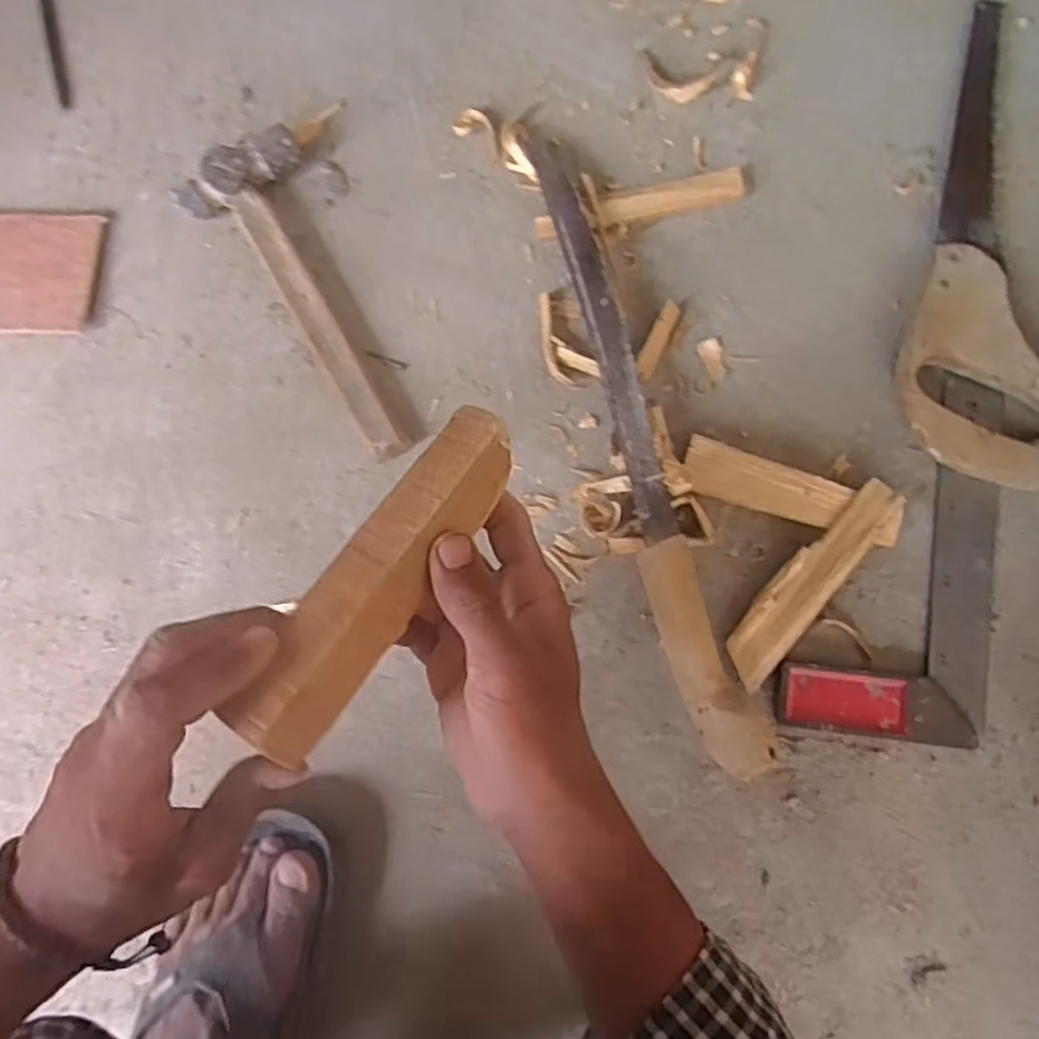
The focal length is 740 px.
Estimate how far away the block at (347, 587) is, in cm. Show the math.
Opposite edges: (501, 420), (251, 745)
Physical size ≈ 16.4 cm
Size in the image = √((501 - 251)² + (745 - 420)²) = 410 px
Distance from the camera = focal length × physical size / size in the image = 740 × 16.4 / 410 = 29.6 cm
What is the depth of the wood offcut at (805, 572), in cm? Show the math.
Opposite edges: (893, 491), (734, 669)
Physical size ≈ 15.2 cm
Size in the image = √((893 - 734)² + (669 - 491)²) = 239 px
Distance from the camera = focal length × physical size / size in the image = 740 × 15.2 / 239 = 47.1 cm
